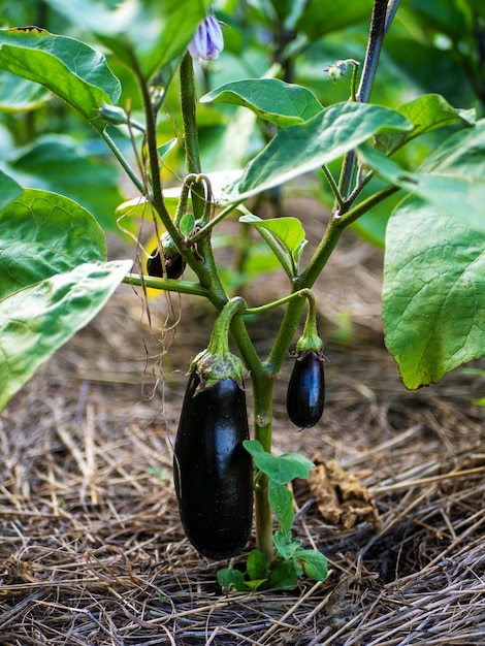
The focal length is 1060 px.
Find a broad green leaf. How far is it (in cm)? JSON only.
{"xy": [314, 146], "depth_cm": 75.4}
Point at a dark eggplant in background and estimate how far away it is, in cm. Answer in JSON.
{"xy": [215, 467], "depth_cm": 86.7}
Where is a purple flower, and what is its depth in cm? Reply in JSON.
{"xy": [207, 40], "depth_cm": 82.4}
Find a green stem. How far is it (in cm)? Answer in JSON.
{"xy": [198, 187], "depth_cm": 88.4}
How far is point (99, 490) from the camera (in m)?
1.19
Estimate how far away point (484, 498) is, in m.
1.07
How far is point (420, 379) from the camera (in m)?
0.91
